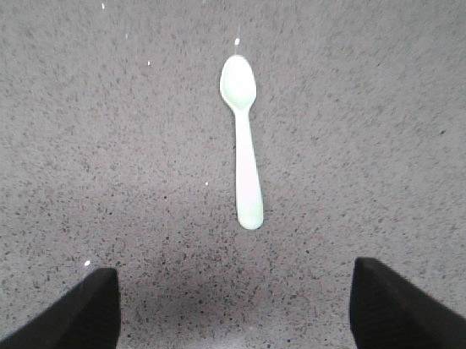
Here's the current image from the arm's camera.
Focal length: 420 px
| lateral move to align with the spoon at 238,84 (m; count right as positive) | 0.008 |
| gripper advance needed to reach the spoon at 238,84 (m) | 0.274 |
